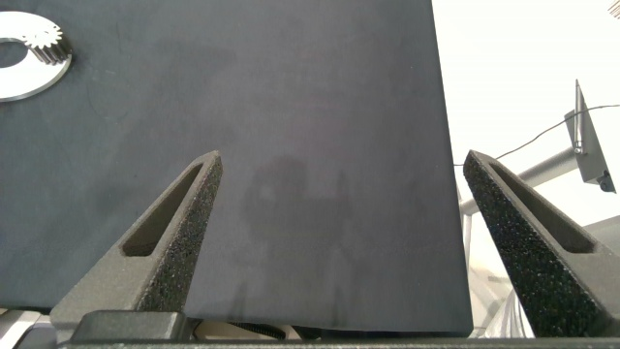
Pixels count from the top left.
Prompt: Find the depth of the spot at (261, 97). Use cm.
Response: 43.8 cm.

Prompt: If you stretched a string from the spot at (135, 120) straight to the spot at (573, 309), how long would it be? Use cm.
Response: 44.1 cm.

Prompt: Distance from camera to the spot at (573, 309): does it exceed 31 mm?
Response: Yep.

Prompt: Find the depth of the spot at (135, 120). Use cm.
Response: 39.3 cm.

